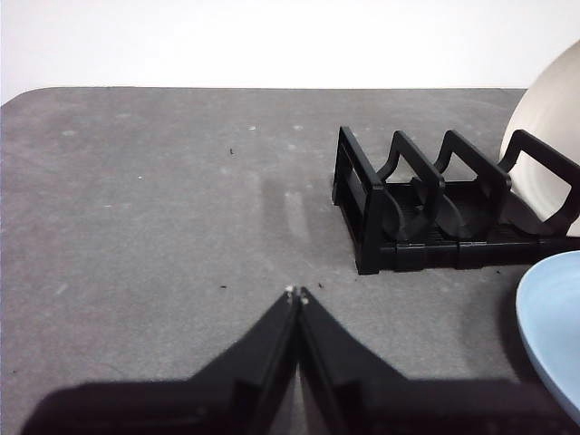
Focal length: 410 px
How far is the point at (555, 83) from me, looking through this camera? No need to be exact. Reply in plain English. About 40 cm.
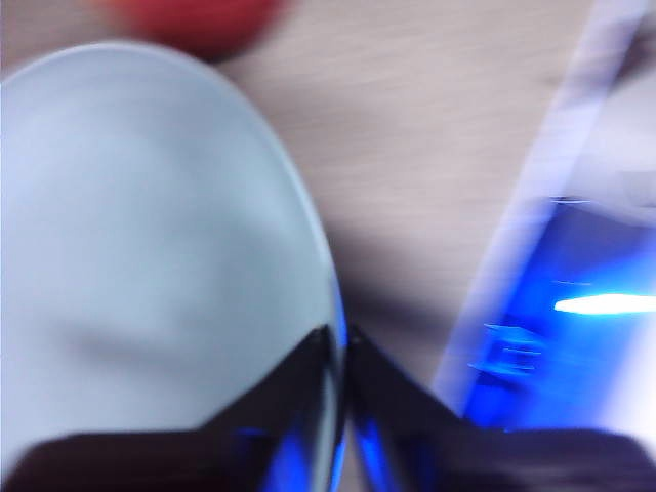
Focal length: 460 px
How far is the point at (88, 34) from me, looking through this camera? No need to be exact. Reply in plain English. About 20 cm.
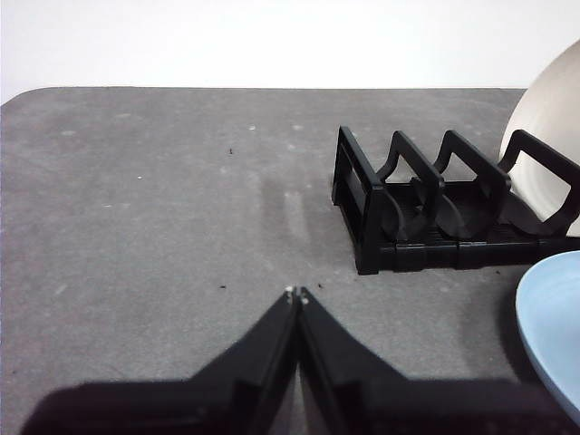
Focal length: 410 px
How far is the point at (502, 304) from me, looking through this camera? No need to be exact. Reply in plain English. About 30 cm.
